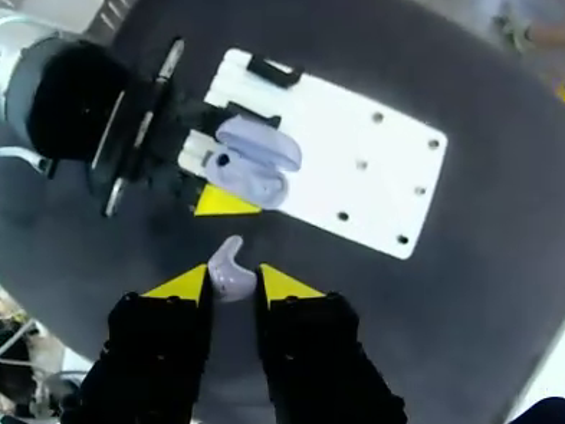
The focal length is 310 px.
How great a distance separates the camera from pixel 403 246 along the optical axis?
0.336 metres

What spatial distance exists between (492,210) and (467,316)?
0.145 meters

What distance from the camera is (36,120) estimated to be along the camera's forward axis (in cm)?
10.9

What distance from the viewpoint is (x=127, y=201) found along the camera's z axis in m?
0.340

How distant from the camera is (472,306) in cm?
34.3

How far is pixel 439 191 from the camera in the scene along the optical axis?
338 mm

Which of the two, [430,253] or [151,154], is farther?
[430,253]

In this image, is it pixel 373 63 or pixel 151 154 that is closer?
pixel 151 154

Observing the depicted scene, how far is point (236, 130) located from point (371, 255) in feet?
0.810

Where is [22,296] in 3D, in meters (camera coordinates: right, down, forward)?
(-0.409, 0.163, 0.347)

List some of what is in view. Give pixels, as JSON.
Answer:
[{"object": "single white earbud", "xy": [226, 265]}]

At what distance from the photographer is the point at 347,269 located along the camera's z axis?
344mm

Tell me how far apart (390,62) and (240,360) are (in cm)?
41.5

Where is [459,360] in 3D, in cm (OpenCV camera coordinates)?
(25.6, 22.2, 34.6)

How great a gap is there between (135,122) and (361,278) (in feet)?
0.941

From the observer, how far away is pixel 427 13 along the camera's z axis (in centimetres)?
32.7

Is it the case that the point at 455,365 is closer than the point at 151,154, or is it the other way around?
the point at 151,154

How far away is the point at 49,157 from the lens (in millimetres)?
131
